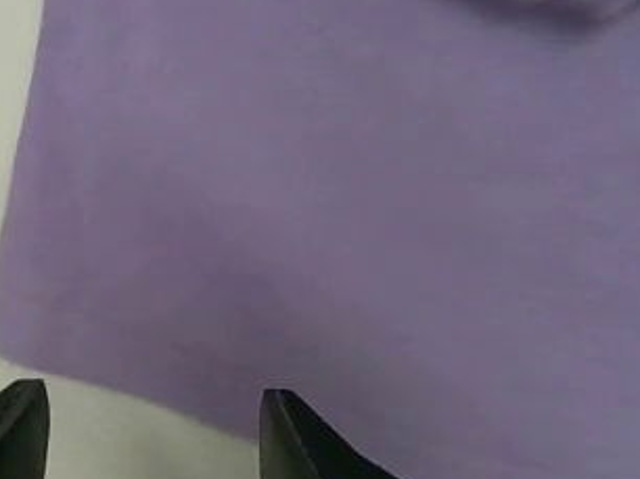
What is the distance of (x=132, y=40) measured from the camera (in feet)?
0.695

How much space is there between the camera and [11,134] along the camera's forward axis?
21.9 centimetres

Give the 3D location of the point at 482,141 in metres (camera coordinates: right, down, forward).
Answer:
(0.037, -0.023, 0.205)

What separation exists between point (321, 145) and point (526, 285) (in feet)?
0.197

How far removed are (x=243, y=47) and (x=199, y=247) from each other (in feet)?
0.170

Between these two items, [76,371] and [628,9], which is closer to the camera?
[628,9]

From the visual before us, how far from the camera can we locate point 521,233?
0.206 meters

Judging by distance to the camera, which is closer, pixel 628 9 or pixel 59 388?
pixel 628 9

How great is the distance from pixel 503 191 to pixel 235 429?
0.302 feet

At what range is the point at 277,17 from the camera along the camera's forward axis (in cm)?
20.7

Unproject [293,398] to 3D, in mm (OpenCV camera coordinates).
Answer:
(-5, 27, 138)

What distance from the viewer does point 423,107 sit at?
20.5 centimetres

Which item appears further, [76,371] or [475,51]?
[76,371]

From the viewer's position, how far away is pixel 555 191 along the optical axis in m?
0.204

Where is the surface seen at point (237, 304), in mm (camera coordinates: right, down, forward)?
(-22, 17, 216)

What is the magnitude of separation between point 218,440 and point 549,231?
0.100 metres

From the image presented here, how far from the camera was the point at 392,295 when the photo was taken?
0.211 m

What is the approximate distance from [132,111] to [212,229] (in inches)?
1.46

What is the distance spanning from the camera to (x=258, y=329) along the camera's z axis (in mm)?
216

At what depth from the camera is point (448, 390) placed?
212 mm

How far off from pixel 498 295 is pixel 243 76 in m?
0.083
